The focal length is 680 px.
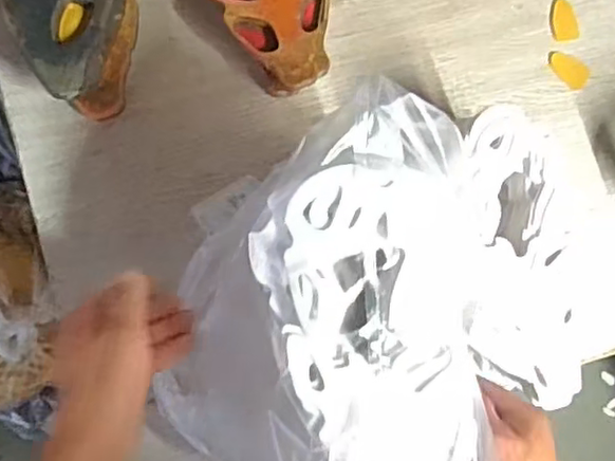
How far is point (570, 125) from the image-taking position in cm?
70.3

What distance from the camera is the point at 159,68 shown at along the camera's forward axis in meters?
0.653

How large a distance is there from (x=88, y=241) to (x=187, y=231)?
0.303ft

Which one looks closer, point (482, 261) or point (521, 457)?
point (521, 457)

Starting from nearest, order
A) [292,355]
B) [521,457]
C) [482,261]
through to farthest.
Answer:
[292,355] → [521,457] → [482,261]

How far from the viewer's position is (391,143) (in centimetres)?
43.9

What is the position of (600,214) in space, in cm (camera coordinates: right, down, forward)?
(30.1, -1.7, 69.7)

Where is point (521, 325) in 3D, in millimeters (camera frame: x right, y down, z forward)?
(175, 78, 555)

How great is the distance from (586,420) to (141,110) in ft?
4.175

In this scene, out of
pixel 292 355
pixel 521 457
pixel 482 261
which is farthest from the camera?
pixel 482 261

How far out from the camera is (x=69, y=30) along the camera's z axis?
0.594 m

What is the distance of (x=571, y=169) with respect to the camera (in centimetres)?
69.2

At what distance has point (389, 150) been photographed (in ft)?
1.439

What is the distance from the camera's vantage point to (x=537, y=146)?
0.578 metres

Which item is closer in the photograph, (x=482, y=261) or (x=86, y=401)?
(x=86, y=401)

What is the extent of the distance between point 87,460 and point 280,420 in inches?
4.69

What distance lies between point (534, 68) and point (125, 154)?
0.428m

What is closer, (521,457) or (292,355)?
(292,355)

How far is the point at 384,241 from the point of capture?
0.429 metres

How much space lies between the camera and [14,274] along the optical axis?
3.163ft

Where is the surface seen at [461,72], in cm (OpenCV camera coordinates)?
(15.8, -16.2, 69.9)

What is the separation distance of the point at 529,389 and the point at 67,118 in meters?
0.477

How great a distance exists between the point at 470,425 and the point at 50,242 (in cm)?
41.6
